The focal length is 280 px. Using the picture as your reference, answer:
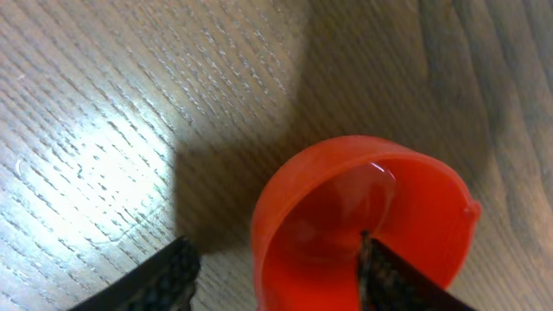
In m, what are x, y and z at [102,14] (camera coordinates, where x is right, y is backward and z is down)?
(-0.051, -0.081, -0.041)

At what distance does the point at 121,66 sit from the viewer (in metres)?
0.084

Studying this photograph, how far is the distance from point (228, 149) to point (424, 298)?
0.224ft

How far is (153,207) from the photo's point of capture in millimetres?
95

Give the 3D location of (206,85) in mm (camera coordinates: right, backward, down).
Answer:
(-23, -90, -23)

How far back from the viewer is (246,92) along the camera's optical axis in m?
0.092

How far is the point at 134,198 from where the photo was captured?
93 millimetres

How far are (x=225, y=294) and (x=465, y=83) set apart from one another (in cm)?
12.1

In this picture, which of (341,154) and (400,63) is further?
(400,63)

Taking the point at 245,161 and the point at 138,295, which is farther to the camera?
the point at 245,161

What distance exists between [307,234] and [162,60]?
0.076 m

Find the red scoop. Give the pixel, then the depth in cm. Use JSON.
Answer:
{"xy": [363, 215], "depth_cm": 10.5}

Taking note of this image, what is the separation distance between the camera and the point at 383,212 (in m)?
0.104

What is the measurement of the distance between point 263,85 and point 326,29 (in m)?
0.027

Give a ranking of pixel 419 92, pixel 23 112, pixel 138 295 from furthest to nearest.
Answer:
pixel 419 92, pixel 23 112, pixel 138 295

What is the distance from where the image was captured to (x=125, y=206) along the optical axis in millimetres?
93

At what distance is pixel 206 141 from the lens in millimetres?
93

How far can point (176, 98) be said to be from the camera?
3.50 inches
